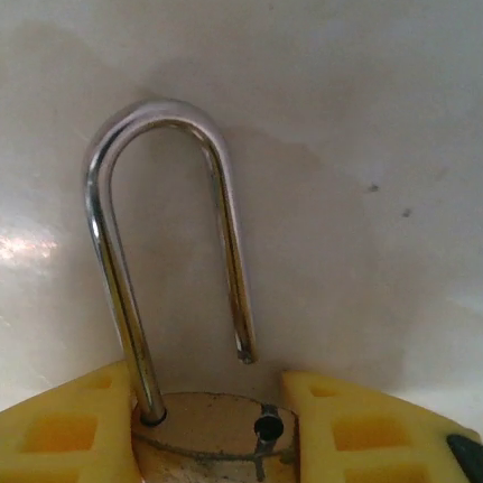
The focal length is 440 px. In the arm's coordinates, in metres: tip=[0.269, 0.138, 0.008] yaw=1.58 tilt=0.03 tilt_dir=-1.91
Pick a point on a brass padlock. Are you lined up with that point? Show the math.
Brass padlock: at (207, 429)
Spot straight below the gripper: (204, 387)
Offset right in the image ≈ 0.001 m
Offset up in the image ≈ 0.008 m (measured in the arm's xy plane; from this camera angle, the point appears below the landing spot)
Image right, in the arm's axes = (cos(yaw), sin(yaw)) = (cos(1.58), sin(1.58)) = (-0.009, 1.000)
Image up, in the arm's axes = (-sin(yaw), cos(yaw)) = (-1.000, -0.009)
Move = offset right × image right + offset up × image up = 0.001 × (-0.009, 1.000) + 0.008 × (-1.000, -0.009) = (-0.008, 0.001) m
New position = tip + move = (0.269, 0.138) + (-0.008, 0.001) = (0.261, 0.139) m
Distance to move = √((-0.008)² + 0.001²) = 0.008 m
Lined up (within 0.02 m)? 0.008 < 0.02, so yes
